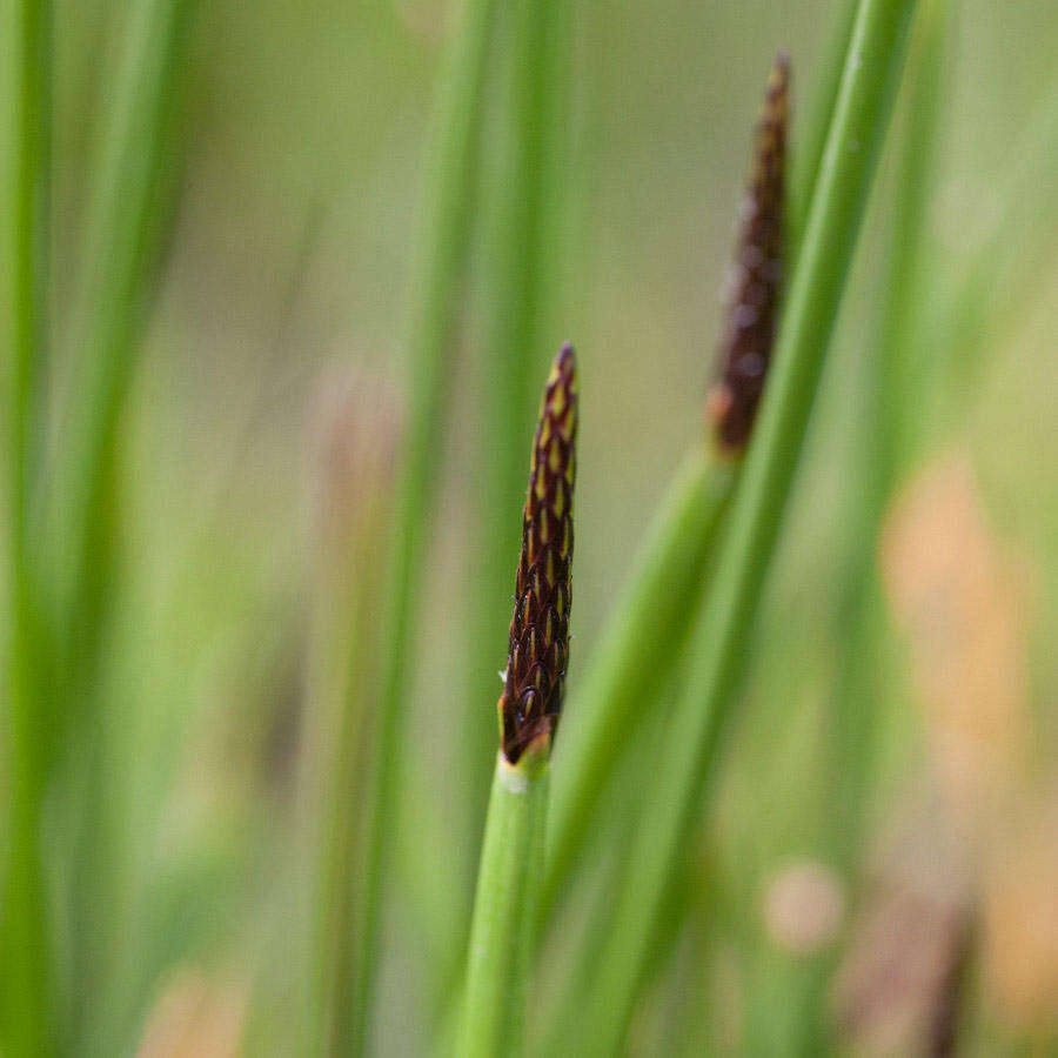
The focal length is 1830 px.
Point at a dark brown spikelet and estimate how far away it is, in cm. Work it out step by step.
Location: (544, 573)
Opposite edges: (513, 763), (566, 347)
Size in pixels = √((566 - 513)² + (763 - 347)²) = 419 px
True size ≈ 1.7 cm
Depth = focal length × true size / size in pixels = 1830 × 1.7 / 419 = 7.4 cm
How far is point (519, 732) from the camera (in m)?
0.077
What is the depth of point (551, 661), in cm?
7.5
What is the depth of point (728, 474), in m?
0.092
